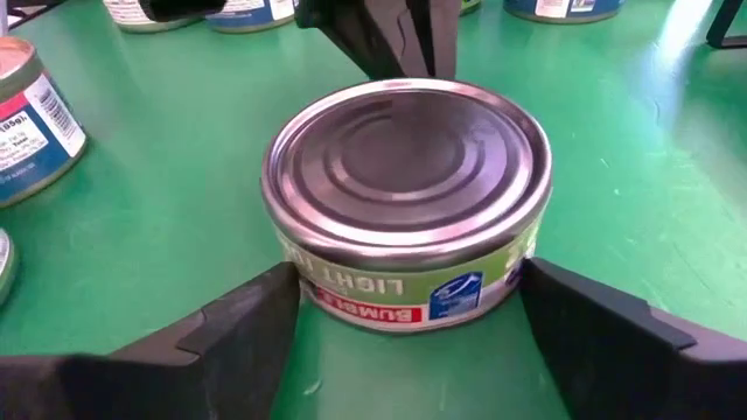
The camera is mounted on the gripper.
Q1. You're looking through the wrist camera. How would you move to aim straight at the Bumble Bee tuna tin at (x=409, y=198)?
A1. Left by 0.3 cm, then up by 2.6 cm

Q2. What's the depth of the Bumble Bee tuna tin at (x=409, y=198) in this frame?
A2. Approx. 9.4 cm

